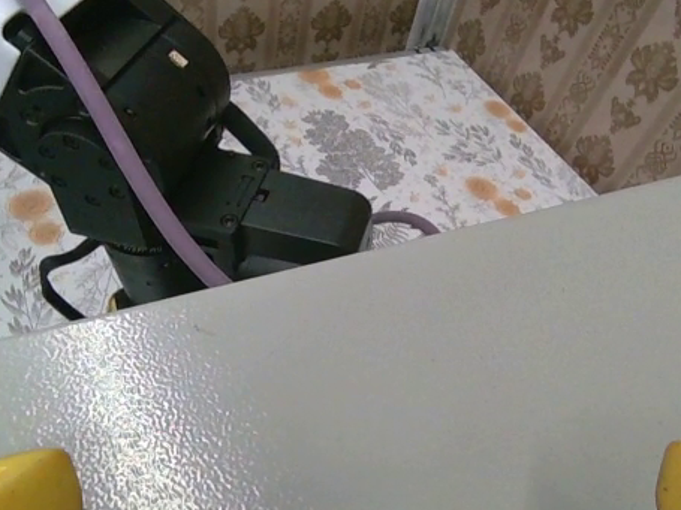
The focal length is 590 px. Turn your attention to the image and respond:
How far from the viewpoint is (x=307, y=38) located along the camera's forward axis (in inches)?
34.32

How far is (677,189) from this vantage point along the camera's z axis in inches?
7.68

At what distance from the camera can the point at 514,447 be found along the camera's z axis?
0.123m

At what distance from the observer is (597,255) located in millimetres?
167

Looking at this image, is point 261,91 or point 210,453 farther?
point 261,91

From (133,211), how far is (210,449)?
13.5 centimetres

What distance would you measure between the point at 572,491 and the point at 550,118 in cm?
77.6

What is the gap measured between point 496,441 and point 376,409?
1.05 inches

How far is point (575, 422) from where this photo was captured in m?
0.130

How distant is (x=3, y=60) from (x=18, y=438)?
0.458 ft

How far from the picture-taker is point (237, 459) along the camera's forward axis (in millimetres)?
111

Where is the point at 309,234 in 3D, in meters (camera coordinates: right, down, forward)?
(-0.013, -0.009, 0.241)

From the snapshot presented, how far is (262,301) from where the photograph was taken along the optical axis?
0.444 feet

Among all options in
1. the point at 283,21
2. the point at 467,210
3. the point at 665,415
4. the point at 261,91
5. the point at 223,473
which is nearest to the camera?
the point at 223,473

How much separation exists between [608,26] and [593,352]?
0.683 m

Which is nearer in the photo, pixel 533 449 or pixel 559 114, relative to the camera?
pixel 533 449

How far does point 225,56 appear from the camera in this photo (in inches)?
32.71

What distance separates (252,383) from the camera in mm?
122

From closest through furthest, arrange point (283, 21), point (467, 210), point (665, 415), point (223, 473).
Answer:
point (223, 473)
point (665, 415)
point (467, 210)
point (283, 21)

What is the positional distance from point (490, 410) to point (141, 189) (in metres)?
0.144

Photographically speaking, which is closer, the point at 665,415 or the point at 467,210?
the point at 665,415

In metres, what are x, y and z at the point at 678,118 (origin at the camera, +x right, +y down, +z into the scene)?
(0.389, -0.156, 0.651)

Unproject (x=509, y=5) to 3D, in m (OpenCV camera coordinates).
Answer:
(0.242, -0.358, 0.821)
